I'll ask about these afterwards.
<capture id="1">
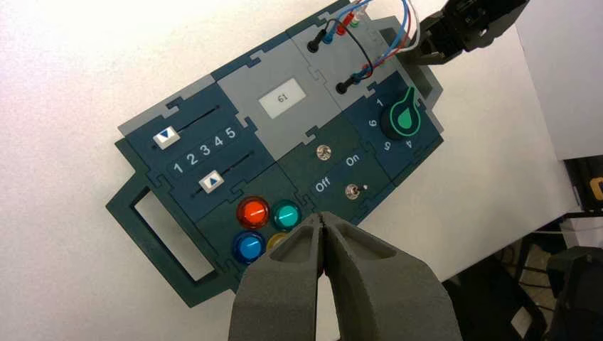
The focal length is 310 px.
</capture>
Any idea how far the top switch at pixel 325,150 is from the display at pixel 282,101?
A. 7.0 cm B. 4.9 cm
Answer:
A. 7.0 cm
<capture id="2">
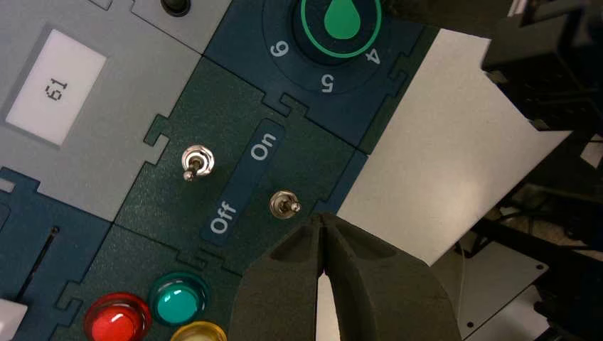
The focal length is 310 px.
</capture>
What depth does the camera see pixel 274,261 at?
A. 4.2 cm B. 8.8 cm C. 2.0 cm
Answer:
B. 8.8 cm
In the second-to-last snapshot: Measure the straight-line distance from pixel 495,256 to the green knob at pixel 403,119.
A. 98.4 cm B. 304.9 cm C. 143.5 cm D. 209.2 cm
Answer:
A. 98.4 cm
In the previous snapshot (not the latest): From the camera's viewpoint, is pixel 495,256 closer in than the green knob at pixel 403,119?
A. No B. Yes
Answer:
A. No
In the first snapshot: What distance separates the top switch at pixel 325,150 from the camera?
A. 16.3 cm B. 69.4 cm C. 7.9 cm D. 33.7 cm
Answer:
D. 33.7 cm
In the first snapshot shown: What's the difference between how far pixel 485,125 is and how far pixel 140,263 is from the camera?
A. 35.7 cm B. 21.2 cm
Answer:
B. 21.2 cm
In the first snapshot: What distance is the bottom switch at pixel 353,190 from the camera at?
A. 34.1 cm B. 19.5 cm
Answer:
A. 34.1 cm
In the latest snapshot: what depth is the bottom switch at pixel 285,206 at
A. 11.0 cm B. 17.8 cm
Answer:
B. 17.8 cm
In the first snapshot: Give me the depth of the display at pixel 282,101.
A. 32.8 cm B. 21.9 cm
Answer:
A. 32.8 cm
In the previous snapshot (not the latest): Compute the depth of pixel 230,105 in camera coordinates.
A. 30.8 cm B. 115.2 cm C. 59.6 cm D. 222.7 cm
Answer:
A. 30.8 cm
